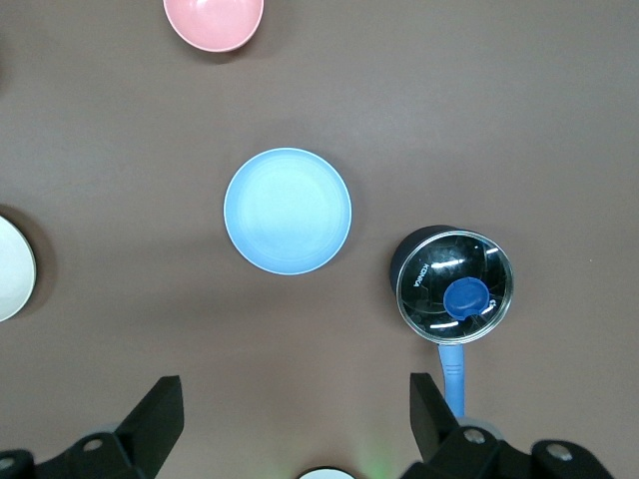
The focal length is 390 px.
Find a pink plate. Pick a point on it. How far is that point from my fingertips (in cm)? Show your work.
Where the fingertips would meet: pixel (296, 381), depth ≈ 16.4 cm
Pink plate: pixel (216, 25), depth ≈ 56.1 cm
Ahead = object depth - fingertip depth = 56.1 - 16.4 = 39.7 cm
Right of the fingertips ≈ -14.4 cm
Down from the fingertips ≈ -37.6 cm
Total distance = sqrt(ahead^2 + right^2 + down^2) = sqrt(39.7^2 + (-14.4)^2 + (-37.6)^2) = 56.5 cm
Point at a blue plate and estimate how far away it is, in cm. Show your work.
Location: (287, 202)
Edge pixels: (224, 211), (350, 211)
Size in pixels = 350 - 224 = 126 px
Actual size ≈ 19.9 cm
Distance from the camera = focal length * actual size / size in pixels = 390 * 19.9 / 126 = 61.6 cm
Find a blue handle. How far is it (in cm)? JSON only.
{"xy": [451, 354], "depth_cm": 60.5}
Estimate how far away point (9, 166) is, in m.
0.601
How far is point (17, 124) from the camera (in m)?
0.591
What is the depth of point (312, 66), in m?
0.580
